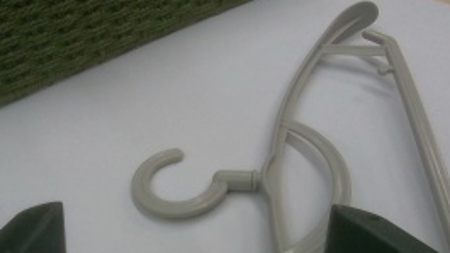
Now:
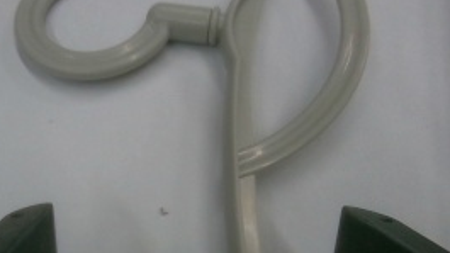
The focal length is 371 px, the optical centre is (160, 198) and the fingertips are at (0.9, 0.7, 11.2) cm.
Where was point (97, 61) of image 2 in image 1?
[184, 207]
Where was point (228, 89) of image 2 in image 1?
[269, 214]
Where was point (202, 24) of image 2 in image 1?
[248, 180]
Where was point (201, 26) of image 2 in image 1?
[247, 181]
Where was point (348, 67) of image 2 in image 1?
[341, 193]
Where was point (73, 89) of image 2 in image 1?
[170, 224]
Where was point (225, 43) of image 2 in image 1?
[262, 189]
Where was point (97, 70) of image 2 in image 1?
[185, 212]
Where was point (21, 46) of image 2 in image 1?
[135, 199]
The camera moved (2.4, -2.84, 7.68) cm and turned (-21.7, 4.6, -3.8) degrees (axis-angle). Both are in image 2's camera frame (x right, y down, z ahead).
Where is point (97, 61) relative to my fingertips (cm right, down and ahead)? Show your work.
Same point in image 1: (184, 207)
Lens distortion: small
With the camera's turn undone = (184, 207) rotated by (21.7, -4.6, 3.8) degrees = (159, 62)
Shift in x = 159 − 97 = 62 px
Pixels from centre = 159 − 160 = -1 px
Depth = (focal length × move right − pixels from centre × move ahead) ÷ shift = (371 × 2.4 − (-1) × 7.68) ÷ 62 = (890.4 − (-7.68)) ÷ 62 = 898.08 ÷ 62 = 14.5 cm
Right of the camera = (x − centre x) × depth ÷ focal length = (97 − 160) × 14.5 ÷ 371 = -2.5 cm
Down from the camera = (y − centre y) × depth ÷ focal length = (61 − 198) × 14.5 ÷ 371 = -5.4 cm
Offset = (right, down, depth) − fingertips = (-2.5, -5.4, 14.5) − (0.9, 0.7, 11.2) = (-3.4, -6.1, 3.3) cm
If I closed now, would that point be between the fingertips? no
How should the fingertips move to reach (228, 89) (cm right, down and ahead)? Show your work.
Same point in image 1: (269, 214)
Lens distortion: small
With the camera's turn undone = (269, 214) rotated by (21.7, -4.6, 3.8) degrees = (245, 77)
Shift in x = 245 − 228 = 17 px
Pixels from centre = 245 − 160 = 85 px
Depth = (focal length × move right − pixels from centre × move ahead) ÷ shift = (371 × 2.4 − 85 × 7.68) ÷ 17 = (890.4 − 652.8) ÷ 17 = 237.6 ÷ 17 = 14.0 cm
Right of the camera = (x − centre x) × depth ÷ focal length = (228 − 160) × 14.0 ÷ 371 = 2.6 cm
Down from the camera = (y − centre y) × depth ÷ focal length = (89 − 198) × 14.0 ÷ 371 = -4.1 cm
Offset = (right, down, depth) − fingertips = (2.6, -4.1, 14.0) − (0.9, 0.7, 11.2) = (1.7, -4.8, 2.8) cm
If I closed now, would that point be between the fingertips? no
